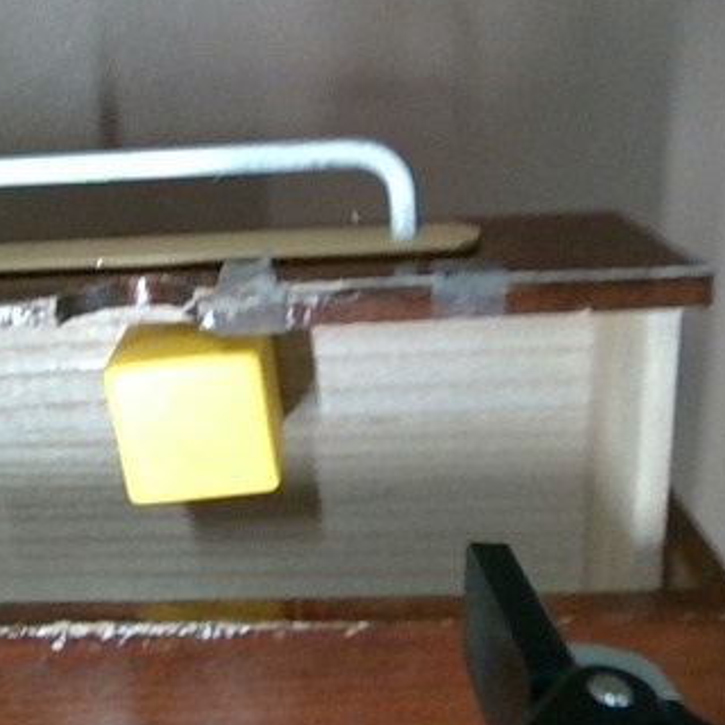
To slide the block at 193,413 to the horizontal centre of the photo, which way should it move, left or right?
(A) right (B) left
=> A
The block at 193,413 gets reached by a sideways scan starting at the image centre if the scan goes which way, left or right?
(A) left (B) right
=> A
